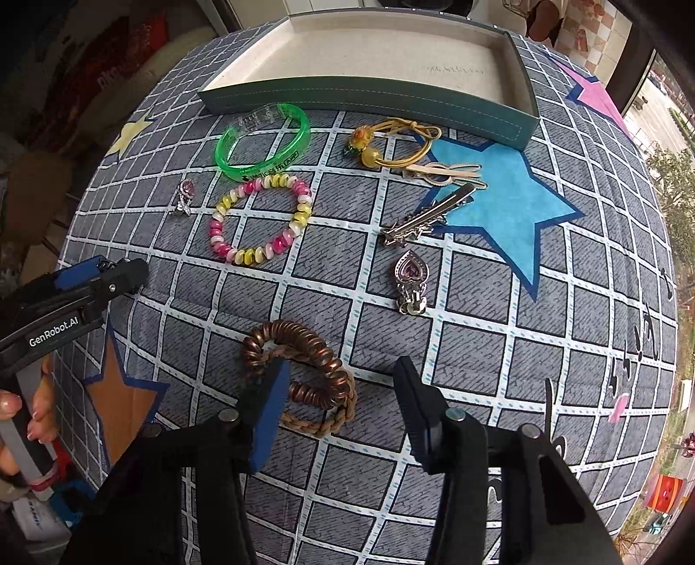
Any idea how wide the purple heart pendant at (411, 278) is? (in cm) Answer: Around 1.6 centimeters, I'd say.
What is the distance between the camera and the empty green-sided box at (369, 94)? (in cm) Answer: Maybe 15.0 centimeters.
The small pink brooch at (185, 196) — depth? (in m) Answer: That's 0.174 meters.
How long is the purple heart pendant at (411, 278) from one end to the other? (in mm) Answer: 35 millimeters or so.
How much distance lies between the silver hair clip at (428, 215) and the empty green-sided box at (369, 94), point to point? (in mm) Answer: My estimate is 104 millimeters.
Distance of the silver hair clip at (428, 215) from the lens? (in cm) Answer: About 13.8 centimeters.
